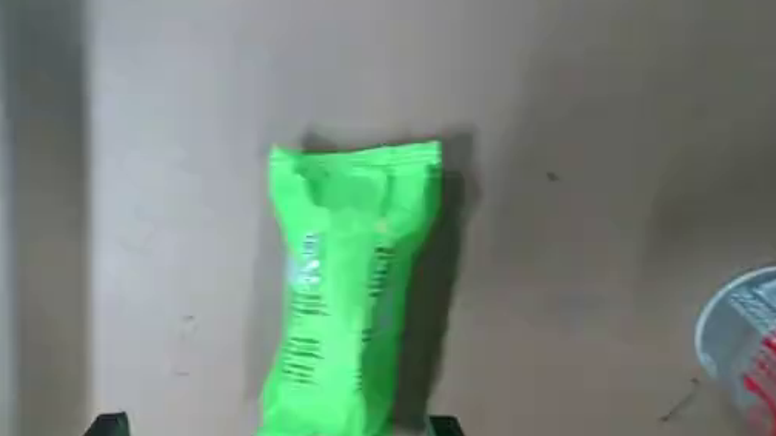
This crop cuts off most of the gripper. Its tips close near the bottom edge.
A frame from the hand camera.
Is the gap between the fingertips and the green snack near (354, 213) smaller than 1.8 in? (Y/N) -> N
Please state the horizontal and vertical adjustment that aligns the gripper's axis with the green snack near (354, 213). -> right 0.8 in, then up 2.0 in
